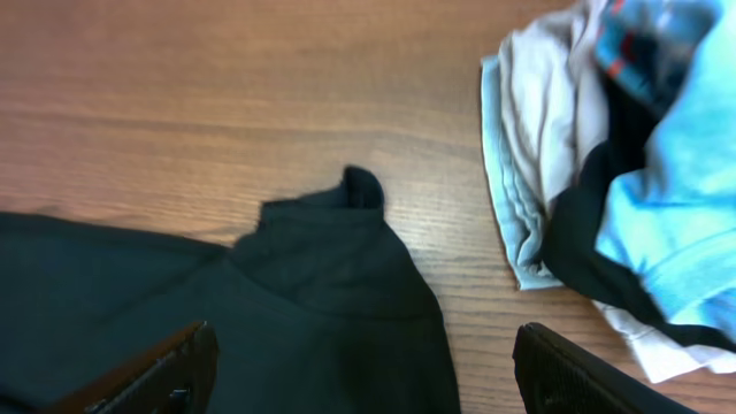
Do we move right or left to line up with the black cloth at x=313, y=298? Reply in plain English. My answer: left.
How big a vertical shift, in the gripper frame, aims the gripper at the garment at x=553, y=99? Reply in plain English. Offset is 34 millimetres up.
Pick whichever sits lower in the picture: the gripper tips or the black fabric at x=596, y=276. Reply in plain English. The gripper tips are lower in the picture.
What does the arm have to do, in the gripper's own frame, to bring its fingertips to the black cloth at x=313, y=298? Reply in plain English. In the end effector's own frame, reaching the black cloth at x=313, y=298 takes a move of 43 millimetres left, 126 millimetres down and 175 millimetres forward.
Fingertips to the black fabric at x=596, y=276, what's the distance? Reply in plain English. I estimate 173 millimetres.
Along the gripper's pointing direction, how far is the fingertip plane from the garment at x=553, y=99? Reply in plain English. 178 millimetres forward.
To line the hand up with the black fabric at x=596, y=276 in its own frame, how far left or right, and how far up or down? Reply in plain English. To center the black fabric at x=596, y=276 on the tool axis, the gripper moves 130 millimetres right and 52 millimetres down.
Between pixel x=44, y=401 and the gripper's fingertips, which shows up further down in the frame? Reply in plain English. Pixel x=44, y=401 is further down in the frame.
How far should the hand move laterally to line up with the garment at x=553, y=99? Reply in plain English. 122 millimetres right to line up with the garment at x=553, y=99.
